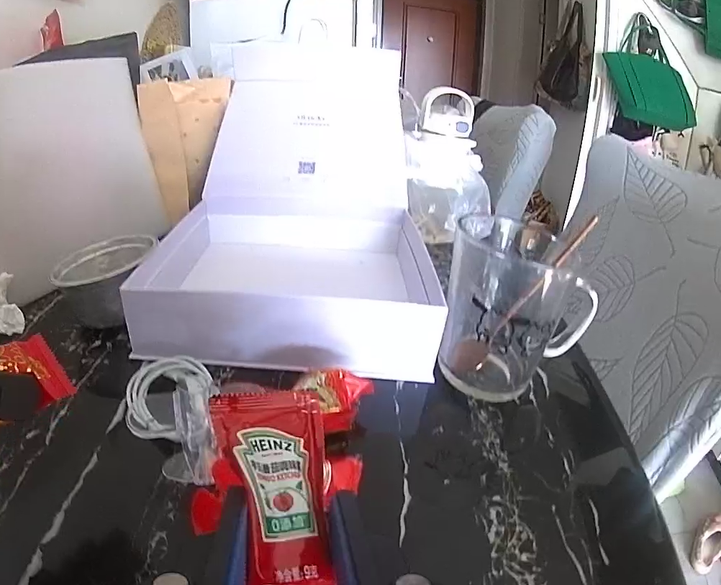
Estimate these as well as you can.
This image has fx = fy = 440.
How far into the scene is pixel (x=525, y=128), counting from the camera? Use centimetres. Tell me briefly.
In camera coordinates, pixel (x=525, y=128) has a depth of 68.4 centimetres.

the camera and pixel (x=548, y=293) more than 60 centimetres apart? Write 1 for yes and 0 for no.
0

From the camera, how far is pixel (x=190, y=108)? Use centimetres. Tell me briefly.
Pixel (x=190, y=108) has a depth from the camera of 50.4 centimetres.

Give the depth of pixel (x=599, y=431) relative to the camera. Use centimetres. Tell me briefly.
Measured from the camera, pixel (x=599, y=431) is 28.5 centimetres away.

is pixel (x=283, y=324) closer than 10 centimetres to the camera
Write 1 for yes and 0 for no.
0

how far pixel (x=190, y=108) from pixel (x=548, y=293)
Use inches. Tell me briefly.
The 3D distance between pixel (x=190, y=108) and pixel (x=548, y=293) comes to 18.6 inches.

